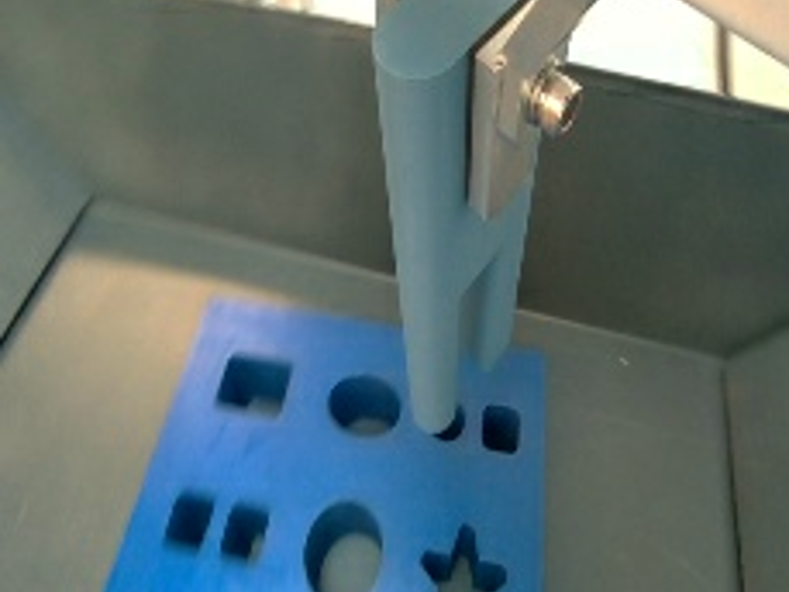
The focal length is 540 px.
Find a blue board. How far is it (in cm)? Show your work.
Location: (291, 442)
Edges: (139, 500), (542, 500)
Size in the image = 542 − 139 = 403 px
Physical size ≈ 23.0 cm
Distance from the camera = focal length × physical size ÷ size in the image = 540 × 23.0 ÷ 403 = 30.8 cm
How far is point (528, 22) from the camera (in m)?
0.110
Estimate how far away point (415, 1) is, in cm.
12.1
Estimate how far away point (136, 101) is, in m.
0.403
